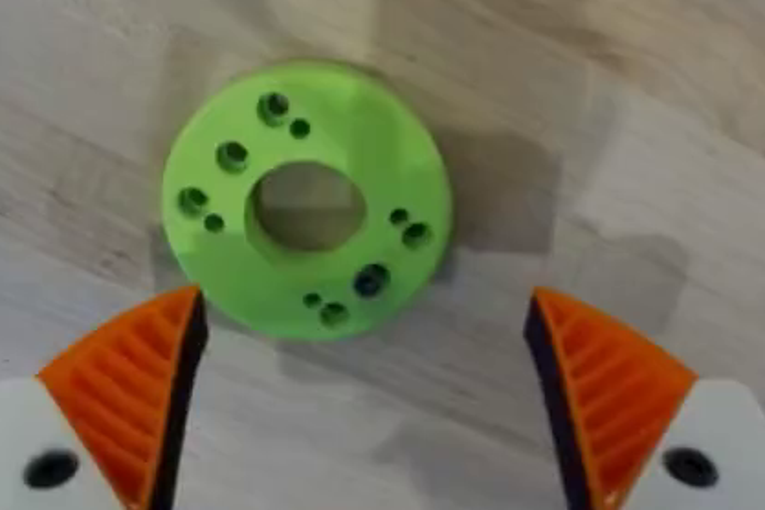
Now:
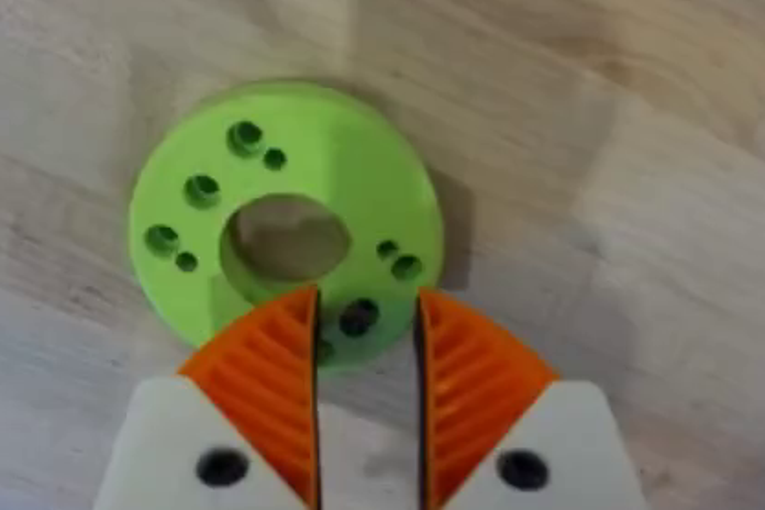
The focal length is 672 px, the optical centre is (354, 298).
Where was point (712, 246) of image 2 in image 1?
[699, 227]
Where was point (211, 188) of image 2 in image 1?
[241, 154]
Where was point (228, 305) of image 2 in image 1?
[249, 266]
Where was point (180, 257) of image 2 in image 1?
[208, 219]
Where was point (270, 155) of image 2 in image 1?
[296, 125]
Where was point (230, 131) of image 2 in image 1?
[260, 101]
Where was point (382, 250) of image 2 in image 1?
[394, 218]
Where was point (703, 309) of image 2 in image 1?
[691, 287]
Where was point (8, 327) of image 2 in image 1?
[41, 289]
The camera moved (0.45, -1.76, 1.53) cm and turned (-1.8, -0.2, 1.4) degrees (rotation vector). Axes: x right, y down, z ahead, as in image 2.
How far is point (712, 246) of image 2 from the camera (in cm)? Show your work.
In image 1: (699, 227)
Lens distortion: small
With the camera's turn undone = (699, 227) rotated by (1.8, 0.2, -1.4) degrees = (701, 197)
Parallax in y = 197 − 246 = -49 px
Pixels from centre = 197 − 298 = -101 px
Depth = (focal length × move down − pixels from centre × move ahead) ÷ parallax = (672 × (-1.76) − (-101) × 1.53) ÷ (-49) = (-1182.72 − (-154.53)) ÷ (-49) = -1028.19 ÷ (-49) = 21.0 cm
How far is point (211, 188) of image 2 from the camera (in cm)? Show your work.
In image 1: (241, 154)
Lens distortion: small
With the camera's turn undone = (241, 154) rotated by (1.8, 0.2, -1.4) degrees = (239, 135)
Parallax in y = 135 − 188 = -53 px
Pixels from centre = 135 − 298 = -163 px
Depth = (focal length × move down − pixels from centre × move ahead) ÷ parallax = (672 × (-1.76) − (-163) × 1.53) ÷ (-53) = (-1182.72 − (-249.39)) ÷ (-53) = -933.33 ÷ (-53) = 17.6 cm
